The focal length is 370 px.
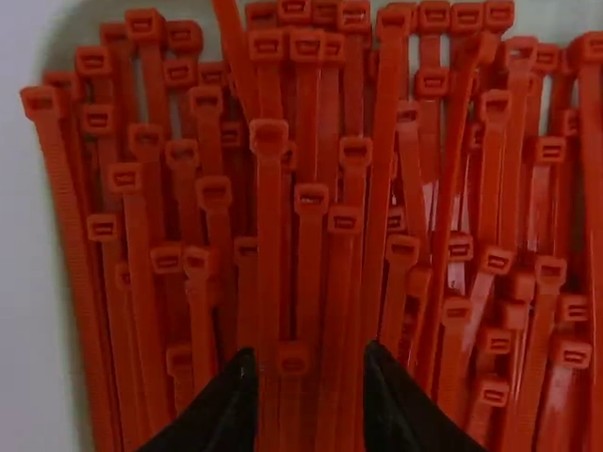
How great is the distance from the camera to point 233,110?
0.11m

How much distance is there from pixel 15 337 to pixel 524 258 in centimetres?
16.2

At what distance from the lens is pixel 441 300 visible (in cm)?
10.7

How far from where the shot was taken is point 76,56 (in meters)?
0.10

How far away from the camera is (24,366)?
0.12m

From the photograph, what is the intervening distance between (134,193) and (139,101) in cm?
3.0

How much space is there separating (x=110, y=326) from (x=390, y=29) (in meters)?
0.12

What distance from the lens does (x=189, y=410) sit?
0.204 feet

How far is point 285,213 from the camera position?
101mm

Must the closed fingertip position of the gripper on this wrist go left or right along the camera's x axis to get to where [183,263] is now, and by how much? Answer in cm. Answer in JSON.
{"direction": "left", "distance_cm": 3.5}

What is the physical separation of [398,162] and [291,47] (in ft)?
0.14

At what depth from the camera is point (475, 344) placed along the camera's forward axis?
0.11 meters

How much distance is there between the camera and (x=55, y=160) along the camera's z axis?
9.8 cm

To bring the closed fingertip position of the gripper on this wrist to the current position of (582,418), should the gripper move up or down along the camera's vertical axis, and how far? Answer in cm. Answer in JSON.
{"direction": "down", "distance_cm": 2.4}

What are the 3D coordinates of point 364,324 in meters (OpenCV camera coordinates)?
(0.016, 0.028, 0.108)

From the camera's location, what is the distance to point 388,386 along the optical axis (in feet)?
0.24

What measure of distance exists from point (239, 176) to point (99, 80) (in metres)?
0.05

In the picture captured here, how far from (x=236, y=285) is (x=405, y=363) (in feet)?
0.18

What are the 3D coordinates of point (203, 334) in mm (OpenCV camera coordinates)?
(-30, 29, 102)

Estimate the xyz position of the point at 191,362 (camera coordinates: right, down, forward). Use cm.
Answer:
(-3.4, 3.8, 10.4)

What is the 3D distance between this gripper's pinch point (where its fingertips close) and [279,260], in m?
0.03

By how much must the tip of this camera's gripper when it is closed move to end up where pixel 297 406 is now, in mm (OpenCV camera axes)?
(-4, 17, 12)
